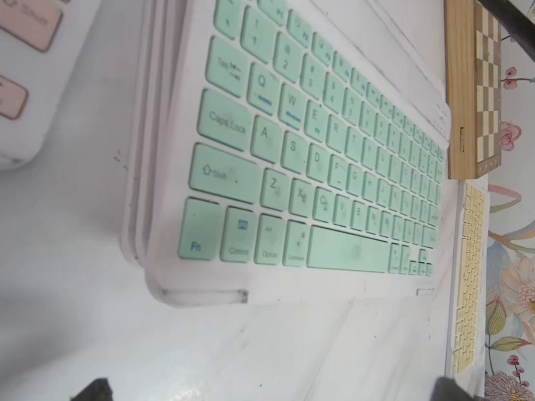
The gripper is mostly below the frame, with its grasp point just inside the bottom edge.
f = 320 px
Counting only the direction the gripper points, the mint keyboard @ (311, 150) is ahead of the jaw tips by 0.081 m.
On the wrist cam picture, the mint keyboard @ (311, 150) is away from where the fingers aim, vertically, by 0.046 m up.
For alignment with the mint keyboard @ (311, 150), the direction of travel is right.
